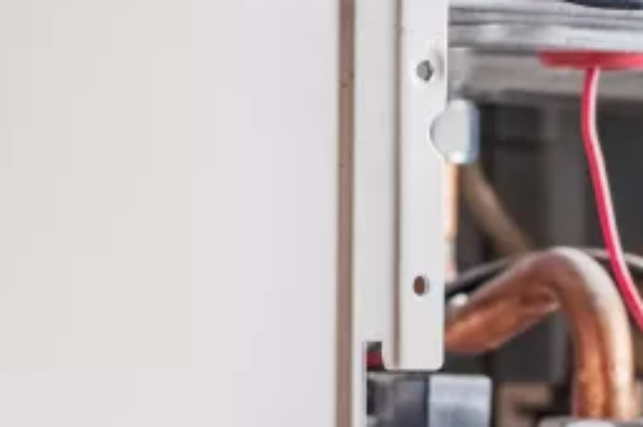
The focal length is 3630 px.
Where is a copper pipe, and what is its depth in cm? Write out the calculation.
Location: (583, 325)
Endpoints: (488, 285), (634, 372)
Size in the image = √((634 − 488)² + (372 − 285)²) = 170 px
Real size ≈ 5.2 cm
Depth = focal length × real size / size in the image = 3630 × 5.2 / 170 = 111.0 cm
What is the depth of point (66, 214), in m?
0.915
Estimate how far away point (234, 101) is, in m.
0.885
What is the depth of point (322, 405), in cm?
86.5
